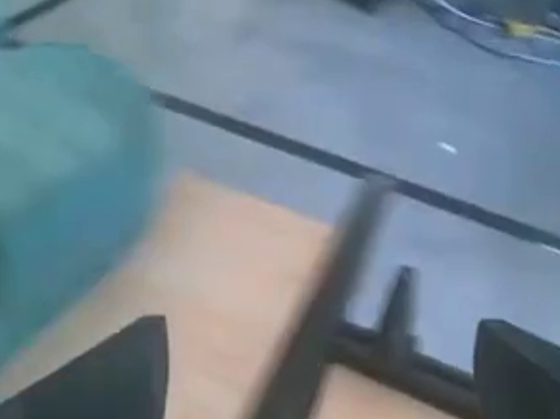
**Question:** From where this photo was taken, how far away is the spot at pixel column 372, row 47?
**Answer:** Along the camera's viewing axis, the spot at pixel column 372, row 47 is 2.42 metres out.

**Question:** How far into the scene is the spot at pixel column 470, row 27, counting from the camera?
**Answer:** The distance from the camera to the spot at pixel column 470, row 27 is 2.65 metres.

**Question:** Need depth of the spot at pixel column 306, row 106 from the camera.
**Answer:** By my estimate, the spot at pixel column 306, row 106 is 2.06 metres from the camera.

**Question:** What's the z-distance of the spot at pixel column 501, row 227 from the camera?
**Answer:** In this image, the depth of the spot at pixel column 501, row 227 is roughly 1.75 metres.

